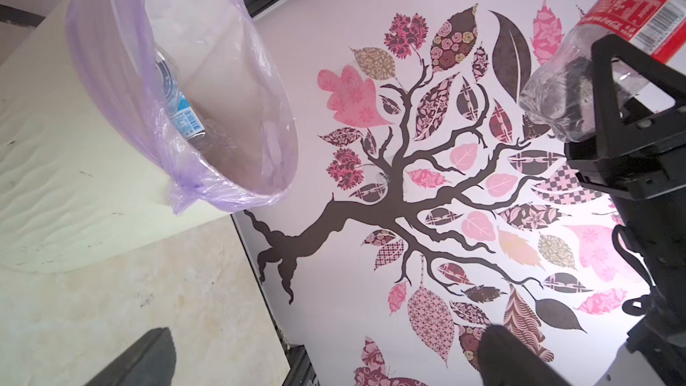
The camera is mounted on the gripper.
What three-part shift, in the hand's frame, reaches the red label located at [636, 11] in cm? Use signs: + is right and up and forward.
[+22, +7, +18]
